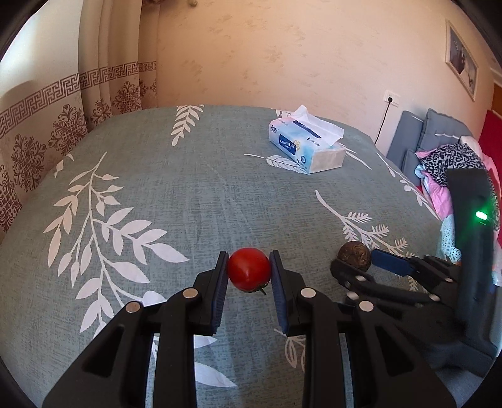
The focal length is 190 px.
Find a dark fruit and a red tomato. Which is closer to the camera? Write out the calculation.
Dark fruit: pixel (354, 252), depth ≈ 17.5 cm
Red tomato: pixel (248, 268), depth ≈ 10.6 cm
Depths: 10.6 < 17.5
Closer: red tomato
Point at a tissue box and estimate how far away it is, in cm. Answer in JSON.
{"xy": [307, 149], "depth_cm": 28.0}
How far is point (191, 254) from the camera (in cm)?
17.8
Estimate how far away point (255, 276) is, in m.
0.10
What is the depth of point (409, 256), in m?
0.20
